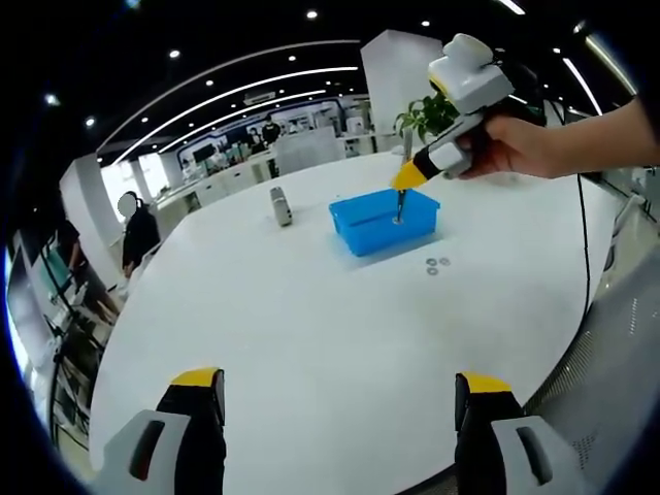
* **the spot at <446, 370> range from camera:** 173 mm
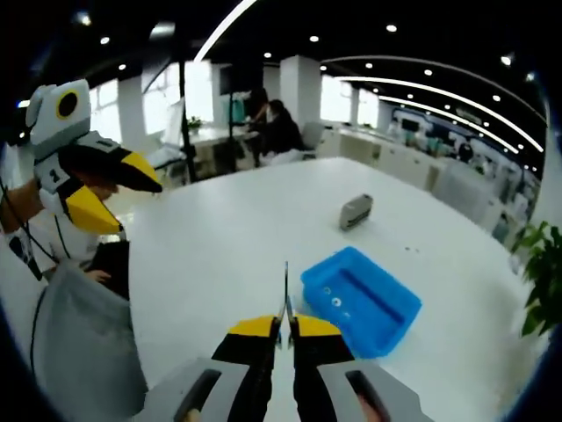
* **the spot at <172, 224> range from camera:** 451 mm
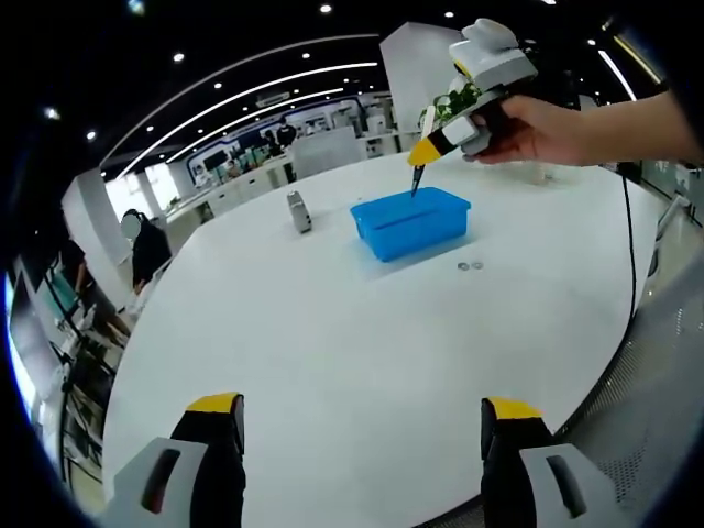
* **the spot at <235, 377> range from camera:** 228 mm
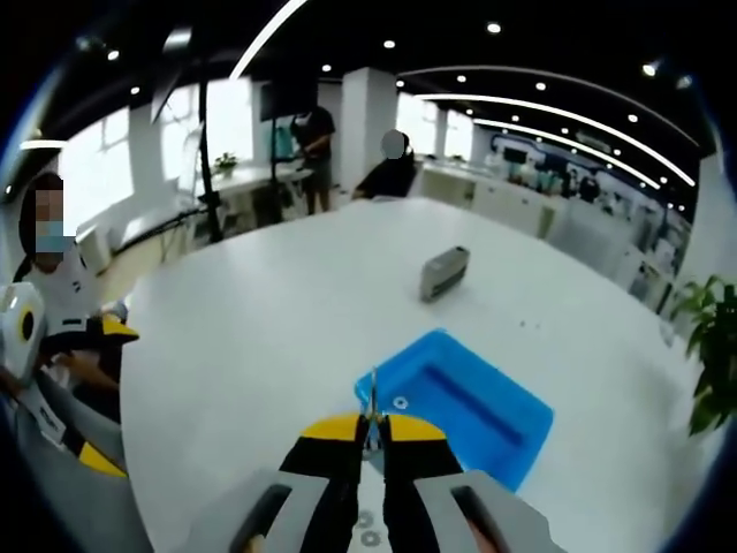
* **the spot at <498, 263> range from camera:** 547 mm
